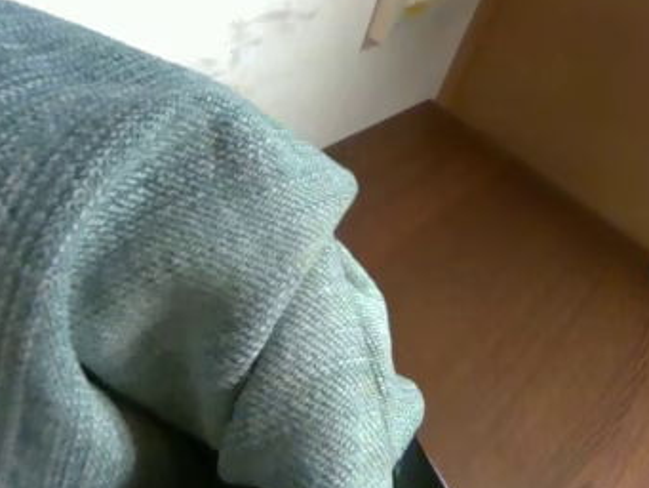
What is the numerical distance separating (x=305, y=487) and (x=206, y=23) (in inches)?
17.47

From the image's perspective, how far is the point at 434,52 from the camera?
2.592 ft

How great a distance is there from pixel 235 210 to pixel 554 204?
0.763 m

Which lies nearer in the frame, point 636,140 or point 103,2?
point 103,2

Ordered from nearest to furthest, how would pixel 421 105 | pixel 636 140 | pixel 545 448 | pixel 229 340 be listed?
pixel 229 340, pixel 545 448, pixel 636 140, pixel 421 105

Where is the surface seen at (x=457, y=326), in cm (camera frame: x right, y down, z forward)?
(12.6, 7.8, 57.9)

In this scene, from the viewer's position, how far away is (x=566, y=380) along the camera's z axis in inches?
22.25

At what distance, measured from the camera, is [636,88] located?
0.714 m

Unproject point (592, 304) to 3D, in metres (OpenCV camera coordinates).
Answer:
(0.291, 0.065, 0.653)

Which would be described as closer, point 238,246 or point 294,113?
point 238,246

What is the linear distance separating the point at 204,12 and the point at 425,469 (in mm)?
434

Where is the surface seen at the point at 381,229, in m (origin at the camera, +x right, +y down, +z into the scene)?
(0.061, -0.015, 0.649)

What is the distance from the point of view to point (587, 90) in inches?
29.55

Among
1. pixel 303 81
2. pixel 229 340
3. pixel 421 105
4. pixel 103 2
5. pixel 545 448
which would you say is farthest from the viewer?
pixel 421 105

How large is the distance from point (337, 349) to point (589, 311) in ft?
2.092

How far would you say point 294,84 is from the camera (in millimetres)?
596

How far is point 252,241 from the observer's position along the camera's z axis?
0.240ft

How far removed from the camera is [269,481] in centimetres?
7.0

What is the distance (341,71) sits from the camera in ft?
2.126

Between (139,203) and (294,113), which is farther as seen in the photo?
(294,113)

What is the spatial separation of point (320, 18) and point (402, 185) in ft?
0.745

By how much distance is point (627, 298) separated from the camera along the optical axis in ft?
2.223
